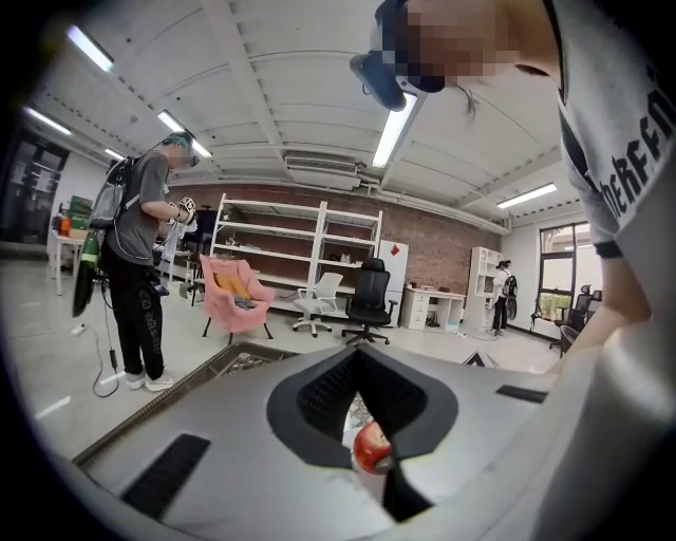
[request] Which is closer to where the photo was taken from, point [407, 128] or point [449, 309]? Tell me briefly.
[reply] Going with point [407, 128].
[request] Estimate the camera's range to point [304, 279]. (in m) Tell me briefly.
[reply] Somewhere near 2.76 metres.
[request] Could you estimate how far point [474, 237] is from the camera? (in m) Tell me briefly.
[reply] Depth: 3.15 metres.
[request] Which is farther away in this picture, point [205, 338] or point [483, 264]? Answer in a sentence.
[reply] Point [483, 264] is further.
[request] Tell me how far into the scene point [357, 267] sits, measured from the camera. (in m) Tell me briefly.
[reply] Roughly 2.22 metres from the viewpoint.
